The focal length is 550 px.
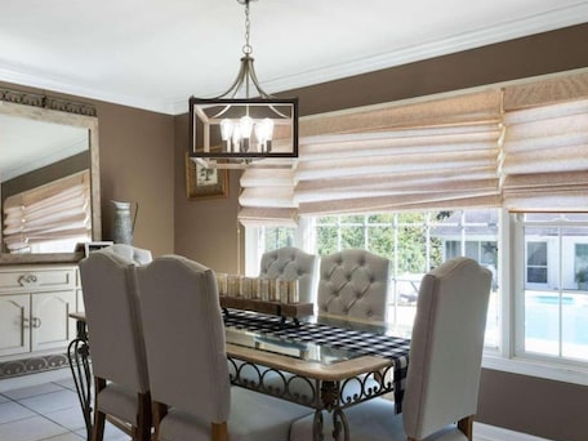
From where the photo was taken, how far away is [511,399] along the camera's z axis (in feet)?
10.6

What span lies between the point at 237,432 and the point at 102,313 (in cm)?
88

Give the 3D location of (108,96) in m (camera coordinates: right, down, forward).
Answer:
(-1.61, -1.08, 4.69)

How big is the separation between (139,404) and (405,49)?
271 centimetres

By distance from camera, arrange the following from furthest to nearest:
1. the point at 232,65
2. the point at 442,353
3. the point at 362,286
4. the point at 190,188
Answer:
the point at 190,188 → the point at 232,65 → the point at 362,286 → the point at 442,353

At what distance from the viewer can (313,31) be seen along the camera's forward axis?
11.0ft

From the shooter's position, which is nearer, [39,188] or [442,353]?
[442,353]

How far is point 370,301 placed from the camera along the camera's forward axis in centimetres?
302

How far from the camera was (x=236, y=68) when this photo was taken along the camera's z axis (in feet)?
13.5

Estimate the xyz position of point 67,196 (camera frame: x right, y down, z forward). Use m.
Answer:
(-1.85, -0.20, 4.36)

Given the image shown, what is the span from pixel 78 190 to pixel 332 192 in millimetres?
2114

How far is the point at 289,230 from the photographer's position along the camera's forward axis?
4448 mm

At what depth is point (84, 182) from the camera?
450 centimetres

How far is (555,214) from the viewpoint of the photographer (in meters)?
3.18

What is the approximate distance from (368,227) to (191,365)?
2236 mm

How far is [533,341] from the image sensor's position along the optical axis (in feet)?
10.7

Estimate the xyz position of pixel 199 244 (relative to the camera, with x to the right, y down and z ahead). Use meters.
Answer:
(-0.88, 0.22, 5.00)

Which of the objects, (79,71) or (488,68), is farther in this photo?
(79,71)

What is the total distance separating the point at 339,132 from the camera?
398cm

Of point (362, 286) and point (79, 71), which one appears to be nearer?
point (362, 286)

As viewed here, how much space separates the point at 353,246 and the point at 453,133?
110cm

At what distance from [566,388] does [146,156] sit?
3771 mm

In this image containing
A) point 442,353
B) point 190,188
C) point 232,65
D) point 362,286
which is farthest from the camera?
point 190,188
